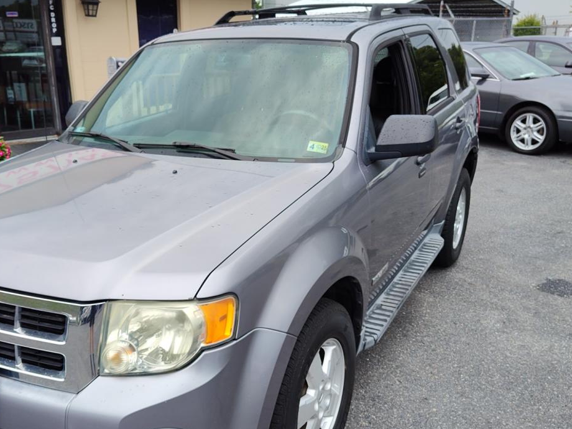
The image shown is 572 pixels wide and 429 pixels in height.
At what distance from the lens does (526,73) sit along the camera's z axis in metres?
10.2

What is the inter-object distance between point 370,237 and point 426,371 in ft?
3.34

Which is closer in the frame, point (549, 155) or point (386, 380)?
point (386, 380)

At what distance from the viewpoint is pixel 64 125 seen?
33.0ft

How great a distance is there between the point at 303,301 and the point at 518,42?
11.1 m

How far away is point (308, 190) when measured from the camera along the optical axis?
2.49 metres

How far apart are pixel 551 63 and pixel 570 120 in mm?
3006

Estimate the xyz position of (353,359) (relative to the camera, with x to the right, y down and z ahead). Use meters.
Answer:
(0.29, 0.63, 2.73)

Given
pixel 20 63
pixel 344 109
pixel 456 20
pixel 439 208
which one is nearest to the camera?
pixel 344 109

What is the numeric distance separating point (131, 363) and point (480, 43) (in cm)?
1035

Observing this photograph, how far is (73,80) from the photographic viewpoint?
1021cm

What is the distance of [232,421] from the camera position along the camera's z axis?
1.97 meters

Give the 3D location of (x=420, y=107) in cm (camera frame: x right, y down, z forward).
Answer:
(79, -63, 383)

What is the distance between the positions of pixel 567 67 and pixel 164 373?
1122 centimetres

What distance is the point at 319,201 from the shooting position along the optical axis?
97.5 inches

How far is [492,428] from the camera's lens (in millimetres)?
2979

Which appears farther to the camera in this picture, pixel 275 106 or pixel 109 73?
pixel 109 73

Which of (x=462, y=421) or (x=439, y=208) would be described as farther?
(x=439, y=208)

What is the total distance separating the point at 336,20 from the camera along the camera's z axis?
3628 mm

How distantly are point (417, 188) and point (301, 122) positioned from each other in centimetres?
103

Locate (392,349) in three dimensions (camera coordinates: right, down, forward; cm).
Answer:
(63, 80, 375)

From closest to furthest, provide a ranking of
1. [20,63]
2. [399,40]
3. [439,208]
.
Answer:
[399,40], [439,208], [20,63]

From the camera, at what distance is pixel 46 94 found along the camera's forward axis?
1008 centimetres
